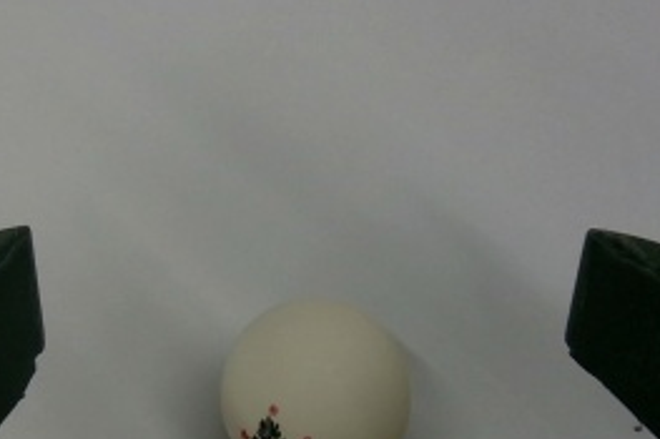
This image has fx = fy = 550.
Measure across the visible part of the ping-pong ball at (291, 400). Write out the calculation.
Real size ≈ 3.7 cm
Edge pixels: (222, 400), (410, 400)
Apparent size = 410 - 222 = 188 px
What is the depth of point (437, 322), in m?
0.143
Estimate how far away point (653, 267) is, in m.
0.076
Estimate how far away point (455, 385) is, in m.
0.136
